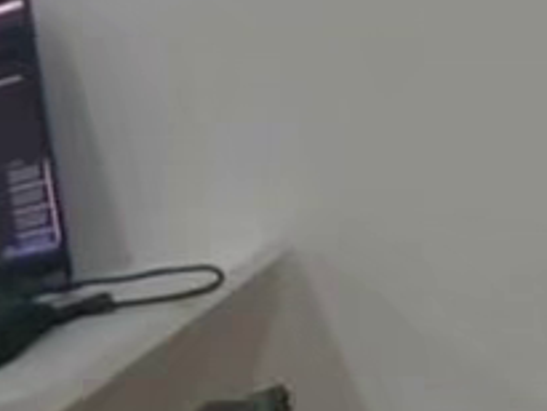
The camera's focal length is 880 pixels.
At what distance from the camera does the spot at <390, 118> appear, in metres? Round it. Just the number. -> 0.70
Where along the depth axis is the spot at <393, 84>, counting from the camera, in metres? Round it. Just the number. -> 0.70
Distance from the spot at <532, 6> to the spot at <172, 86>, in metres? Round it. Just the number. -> 0.31
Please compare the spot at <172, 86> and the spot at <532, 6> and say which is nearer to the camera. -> spot at <532, 6>
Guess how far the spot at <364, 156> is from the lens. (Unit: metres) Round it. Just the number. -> 0.72
